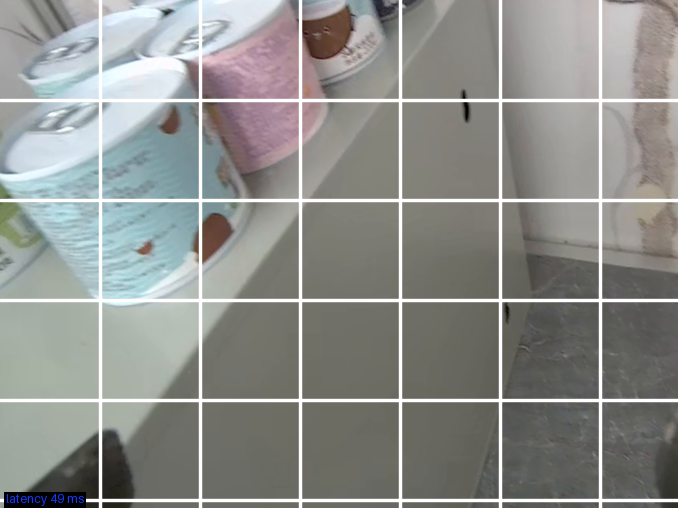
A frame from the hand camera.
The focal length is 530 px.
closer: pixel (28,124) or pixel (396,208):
pixel (28,124)
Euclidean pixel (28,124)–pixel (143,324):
91 millimeters
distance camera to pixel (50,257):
271 millimeters
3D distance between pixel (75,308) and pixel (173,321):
52 millimeters
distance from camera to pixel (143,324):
215 millimeters
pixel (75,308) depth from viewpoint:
236 millimeters
